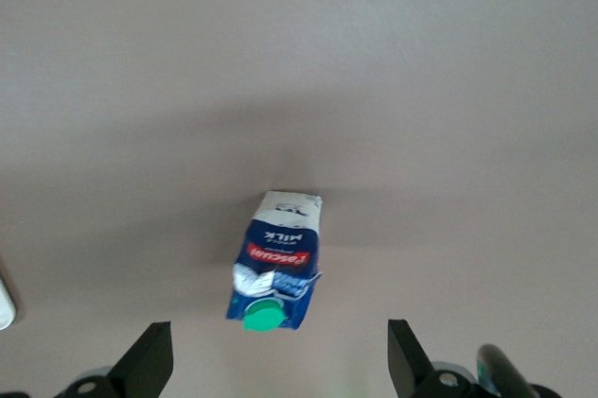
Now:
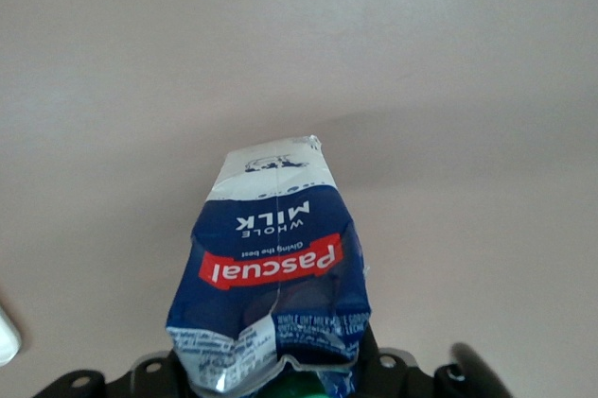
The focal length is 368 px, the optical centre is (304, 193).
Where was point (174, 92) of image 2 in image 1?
[183, 134]
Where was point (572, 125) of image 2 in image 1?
[474, 201]
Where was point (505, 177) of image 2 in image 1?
[424, 231]
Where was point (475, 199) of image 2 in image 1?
[401, 245]
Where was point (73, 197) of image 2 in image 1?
[86, 200]
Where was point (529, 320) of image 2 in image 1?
[433, 340]
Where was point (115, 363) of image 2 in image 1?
[96, 339]
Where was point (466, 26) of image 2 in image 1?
[406, 122]
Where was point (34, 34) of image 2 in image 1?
[80, 75]
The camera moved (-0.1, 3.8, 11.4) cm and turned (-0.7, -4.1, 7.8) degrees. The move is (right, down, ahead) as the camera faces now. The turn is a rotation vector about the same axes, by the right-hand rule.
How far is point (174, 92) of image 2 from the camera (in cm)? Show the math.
Match in image 1: (183, 134)
Lens distortion: small
With the camera's turn undone = (183, 134) rotated by (0.7, 4.1, -7.8) degrees = (204, 146)
Parallax in y = 146 - 92 = 54 px
Pixels from centre = 146 - 193 = -47 px
Depth = (focal length * move down - pixels from centre * move ahead) / parallax = (368 * 3.8 - (-47) * 11.4) / 54 = (1398.4 - (-535.8)) / 54 = 1934.2 / 54 = 35.8 cm
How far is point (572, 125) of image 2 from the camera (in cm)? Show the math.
Match in image 1: (474, 201)
Lens distortion: small
With the camera's turn undone = (474, 201) rotated by (0.7, 4.1, -7.8) degrees = (506, 171)
Parallax in x = 506 - 572 = -66 px
Pixels from centre = 506 - 304 = 202 px
Depth = (focal length * move right - pixels from centre * move ahead) / parallax = (368 * (-0.1) - 202 * 11.4) / (-66) = (-36.8 - 2302.8) / (-66) = -2339.6 / (-66) = 35.4 cm
